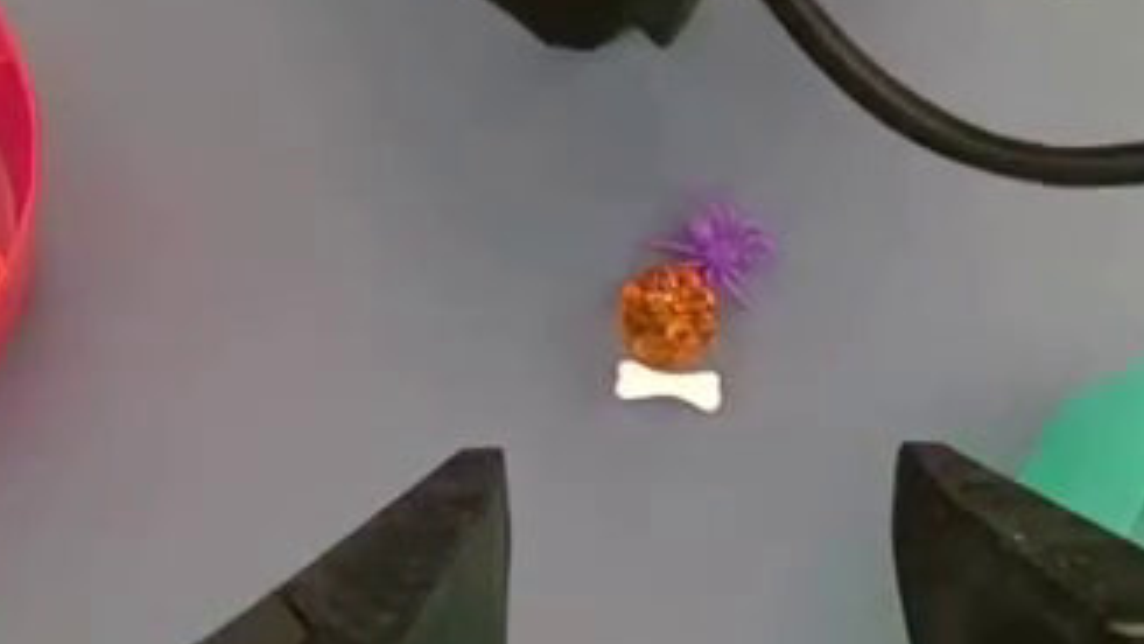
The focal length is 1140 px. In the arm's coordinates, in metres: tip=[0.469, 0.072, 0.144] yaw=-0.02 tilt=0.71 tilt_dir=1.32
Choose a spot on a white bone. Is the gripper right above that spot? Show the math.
White bone: at (690, 386)
Going straight down, the gripper lands at: (509, 628)
Offset right in the picture ≈ 0.041 m
Offset up in the picture ≈ 0.055 m
Picture right, in the arm's axes = (cos(yaw), sin(yaw)) = (cos(-0.02), sin(-0.02)) = (1.000, -0.020)
Picture up, in the arm's axes = (-sin(yaw), cos(yaw)) = (0.020, 1.000)
Move = offset right × picture right + offset up × picture up = 0.041 × (1.000, -0.020) + 0.055 × (0.020, 1.000) = (0.042, 0.054) m
Target = tip + move = (0.469, 0.072) + (0.042, 0.054) = (0.511, 0.126) m
Length of the move = √(0.042² + 0.054²) = 0.068 m
Lined up (within 0.02 m)? 0.068 ≥ 0.02, so no
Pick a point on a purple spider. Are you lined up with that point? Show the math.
Purple spider: at (722, 243)
Going straight down, the gripper lands at: (509, 628)
Offset right in the picture ≈ 0.051 m
Offset up in the picture ≈ 0.093 m
Picture right, in the arm's axes = (cos(yaw), sin(yaw)) = (cos(-0.02), sin(-0.02)) = (1.000, -0.020)
Picture up, in the arm's axes = (-sin(yaw), cos(yaw)) = (0.020, 1.000)
Move = offset right × picture right + offset up × picture up = 0.051 × (1.000, -0.020) + 0.093 × (0.020, 1.000) = (0.053, 0.092) m
Target = tip + move = (0.469, 0.072) + (0.053, 0.092) = (0.522, 0.164) m
Length of the move = √(0.053² + 0.092²) = 0.106 m
Lined up (within 0.02 m)? 0.106 ≥ 0.02, so no
